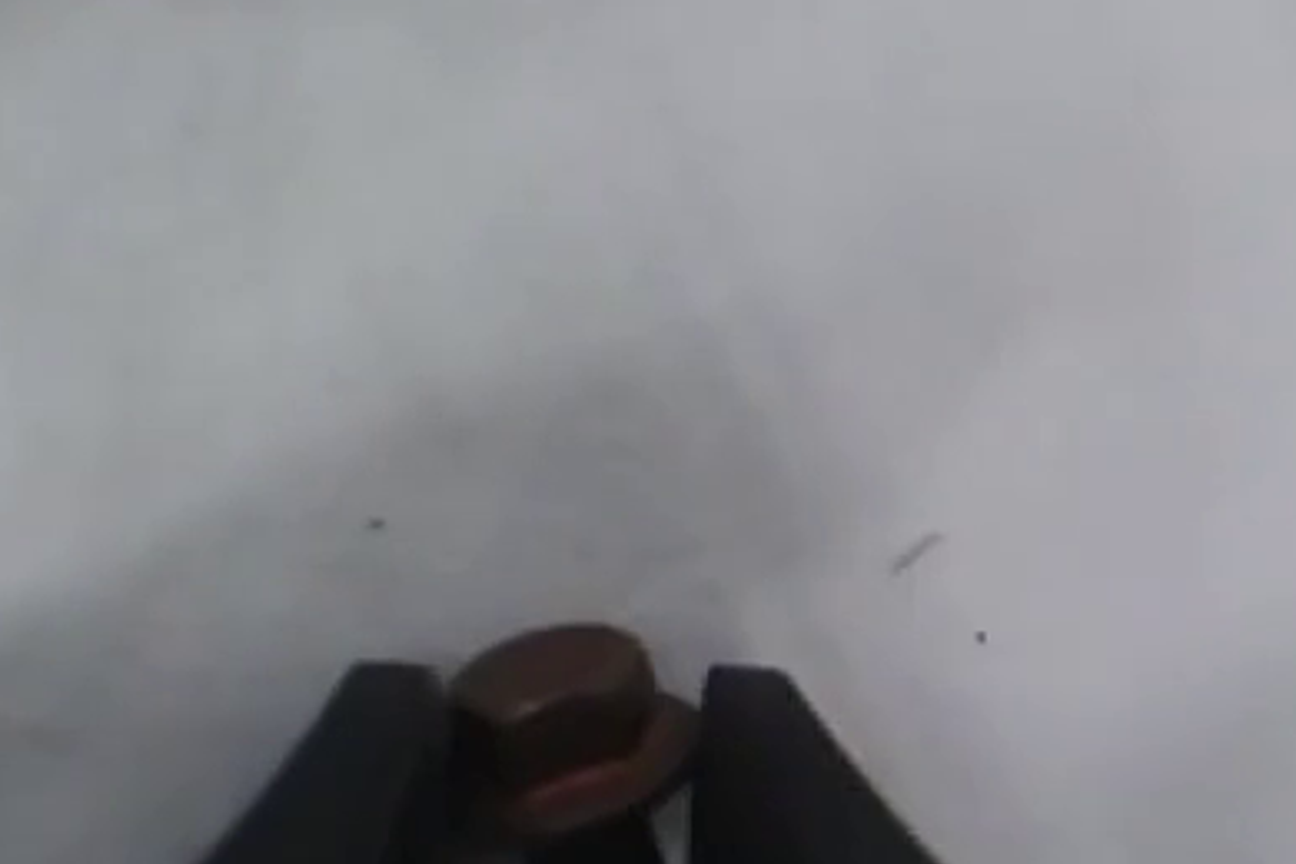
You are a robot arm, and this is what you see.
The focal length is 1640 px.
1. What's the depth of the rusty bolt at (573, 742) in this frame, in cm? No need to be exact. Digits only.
11
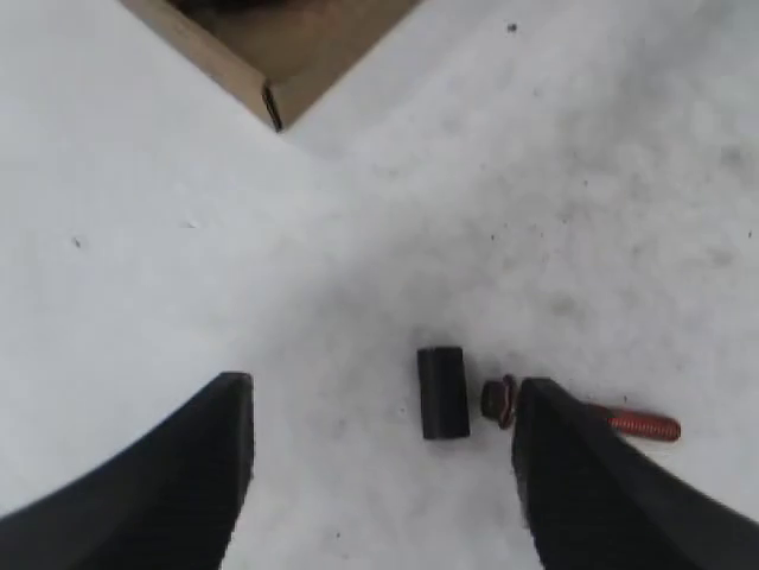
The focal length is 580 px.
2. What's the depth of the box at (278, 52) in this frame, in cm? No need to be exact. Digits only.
27
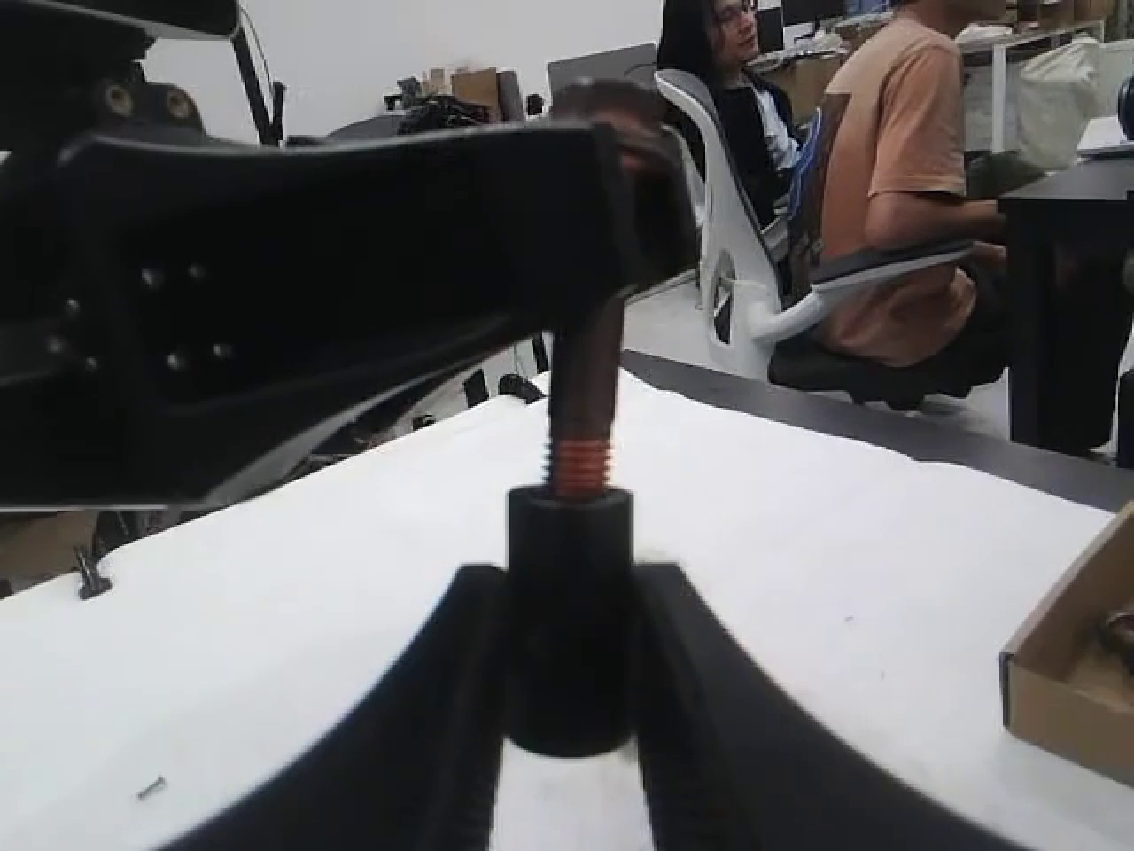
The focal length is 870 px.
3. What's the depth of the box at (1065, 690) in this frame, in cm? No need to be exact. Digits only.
35
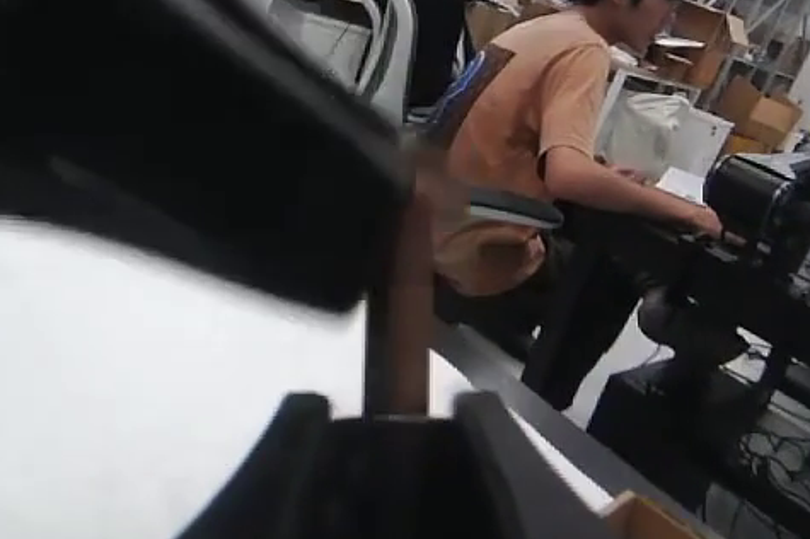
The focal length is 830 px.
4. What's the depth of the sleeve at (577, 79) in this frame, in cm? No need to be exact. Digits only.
150
